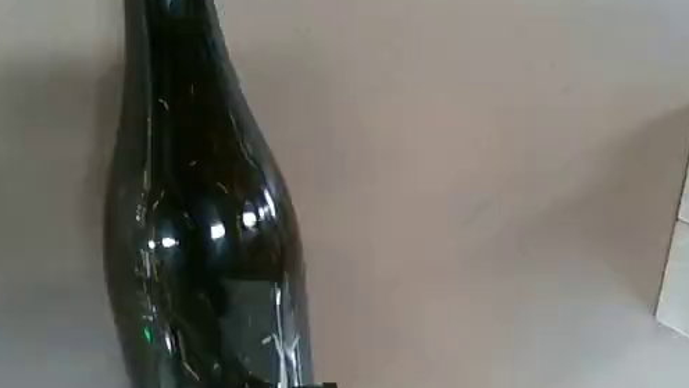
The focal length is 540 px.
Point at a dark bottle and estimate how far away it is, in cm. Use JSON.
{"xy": [204, 264], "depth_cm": 20.7}
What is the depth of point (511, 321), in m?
0.402
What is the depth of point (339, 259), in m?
0.317
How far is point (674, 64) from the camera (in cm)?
36.9
